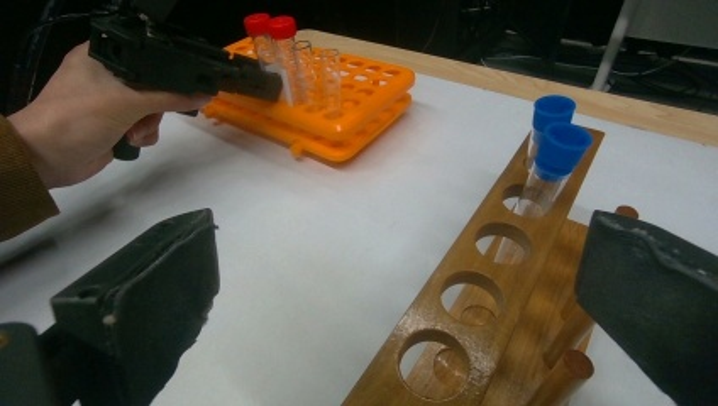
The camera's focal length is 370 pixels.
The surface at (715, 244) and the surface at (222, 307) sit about 32.8 cm from each other.
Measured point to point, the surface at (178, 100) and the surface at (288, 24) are 10.2 cm apart.
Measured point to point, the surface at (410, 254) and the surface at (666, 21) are 161.3 cm apart.
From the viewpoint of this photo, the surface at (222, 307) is 24.0 cm away.
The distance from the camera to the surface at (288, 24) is 28.0 cm.
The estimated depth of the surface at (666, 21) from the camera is 128.5 cm.
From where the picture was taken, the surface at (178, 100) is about 27.8 cm away.
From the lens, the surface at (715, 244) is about 24.2 cm away.
